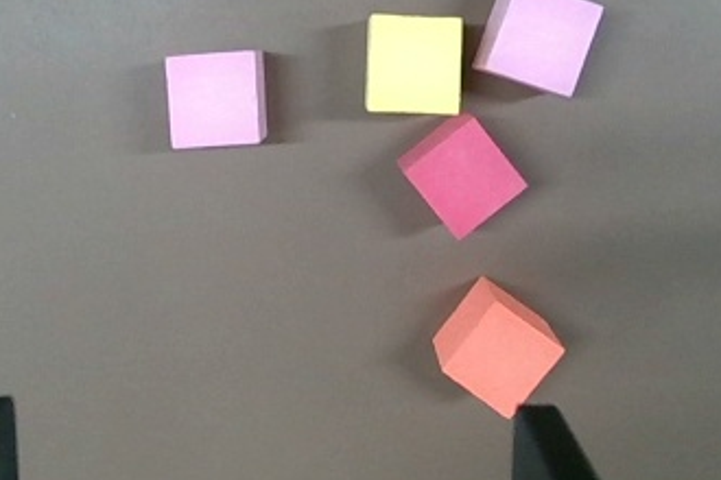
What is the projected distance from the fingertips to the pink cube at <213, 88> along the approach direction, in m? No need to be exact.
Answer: approx. 0.40 m
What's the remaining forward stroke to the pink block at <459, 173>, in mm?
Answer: approx. 399 mm
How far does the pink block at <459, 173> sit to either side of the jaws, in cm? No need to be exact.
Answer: 10 cm right
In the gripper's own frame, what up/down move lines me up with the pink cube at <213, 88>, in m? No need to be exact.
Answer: 0.05 m up
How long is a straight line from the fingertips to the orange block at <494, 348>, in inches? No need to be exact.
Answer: approx. 17 in
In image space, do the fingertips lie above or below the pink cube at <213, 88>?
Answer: below
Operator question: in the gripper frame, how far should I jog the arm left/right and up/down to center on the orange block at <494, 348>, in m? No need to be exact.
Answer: 0.13 m right and 0.12 m down
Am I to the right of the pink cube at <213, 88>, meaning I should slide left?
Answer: yes
